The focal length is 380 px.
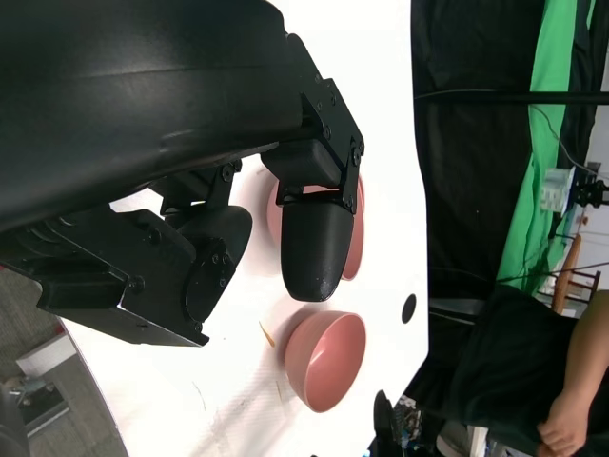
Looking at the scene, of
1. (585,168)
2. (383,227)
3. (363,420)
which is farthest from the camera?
(585,168)

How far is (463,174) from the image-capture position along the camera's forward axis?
0.937 m

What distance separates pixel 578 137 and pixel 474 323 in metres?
0.615

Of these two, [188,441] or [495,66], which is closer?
[188,441]

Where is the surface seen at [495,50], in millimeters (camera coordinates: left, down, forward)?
(-381, -365, 768)

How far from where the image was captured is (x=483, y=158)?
2.929 feet

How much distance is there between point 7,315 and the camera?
788 mm

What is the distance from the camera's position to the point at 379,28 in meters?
0.466

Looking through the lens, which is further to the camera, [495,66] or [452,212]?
[452,212]

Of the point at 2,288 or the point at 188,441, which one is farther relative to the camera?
the point at 2,288

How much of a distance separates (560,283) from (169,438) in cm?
112.3

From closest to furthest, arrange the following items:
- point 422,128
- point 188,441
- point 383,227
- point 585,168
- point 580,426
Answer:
point 188,441 → point 383,227 → point 580,426 → point 422,128 → point 585,168

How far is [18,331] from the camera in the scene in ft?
2.653

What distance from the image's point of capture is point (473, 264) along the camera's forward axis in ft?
3.402

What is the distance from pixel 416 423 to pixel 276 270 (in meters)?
1.774

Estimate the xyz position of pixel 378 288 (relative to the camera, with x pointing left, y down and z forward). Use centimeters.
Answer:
(-11.0, 9.7, 60.6)

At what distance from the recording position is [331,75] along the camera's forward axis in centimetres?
41.4

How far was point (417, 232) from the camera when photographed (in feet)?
2.235

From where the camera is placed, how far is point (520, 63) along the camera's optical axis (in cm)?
75.4

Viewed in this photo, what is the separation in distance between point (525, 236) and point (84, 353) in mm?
989

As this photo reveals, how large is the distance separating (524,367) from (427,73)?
0.723m

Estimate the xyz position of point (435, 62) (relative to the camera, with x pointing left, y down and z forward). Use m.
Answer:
(-0.287, -0.380, 0.856)

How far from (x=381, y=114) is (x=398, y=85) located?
0.058 meters
